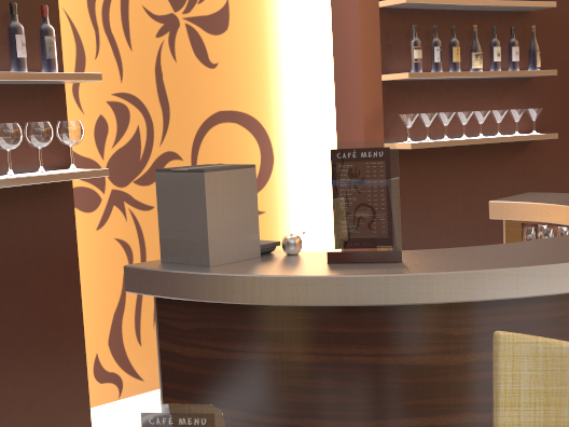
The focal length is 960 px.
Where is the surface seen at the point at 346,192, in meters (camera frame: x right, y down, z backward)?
(0.21, -0.07, -3.25)

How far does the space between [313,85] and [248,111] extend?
61 cm

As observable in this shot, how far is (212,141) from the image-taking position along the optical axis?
6014mm

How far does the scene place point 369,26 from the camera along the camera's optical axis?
19.6ft

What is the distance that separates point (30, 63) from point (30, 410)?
5.06 ft

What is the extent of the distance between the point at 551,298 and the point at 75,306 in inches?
92.3

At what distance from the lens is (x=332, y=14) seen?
7.22m

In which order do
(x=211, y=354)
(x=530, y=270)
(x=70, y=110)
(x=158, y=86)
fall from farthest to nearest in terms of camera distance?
(x=158, y=86)
(x=70, y=110)
(x=211, y=354)
(x=530, y=270)

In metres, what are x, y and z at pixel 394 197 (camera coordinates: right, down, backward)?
(0.37, -0.05, -3.21)

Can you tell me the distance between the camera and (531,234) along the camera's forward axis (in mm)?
4964

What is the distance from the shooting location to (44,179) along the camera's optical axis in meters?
4.05

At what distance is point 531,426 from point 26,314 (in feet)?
8.41

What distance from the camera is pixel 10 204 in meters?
4.21

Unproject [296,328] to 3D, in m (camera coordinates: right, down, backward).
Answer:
(0.04, 0.38, -3.14)

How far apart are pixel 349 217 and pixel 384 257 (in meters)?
0.18

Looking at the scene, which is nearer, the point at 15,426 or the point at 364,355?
the point at 364,355

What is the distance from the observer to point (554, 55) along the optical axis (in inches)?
260

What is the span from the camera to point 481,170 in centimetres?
640

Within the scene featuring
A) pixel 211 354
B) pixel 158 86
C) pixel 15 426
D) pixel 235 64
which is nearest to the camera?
pixel 211 354

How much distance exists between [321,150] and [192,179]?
337cm

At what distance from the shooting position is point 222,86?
605 centimetres

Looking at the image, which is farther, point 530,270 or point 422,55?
point 422,55

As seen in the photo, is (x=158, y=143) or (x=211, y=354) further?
(x=158, y=143)
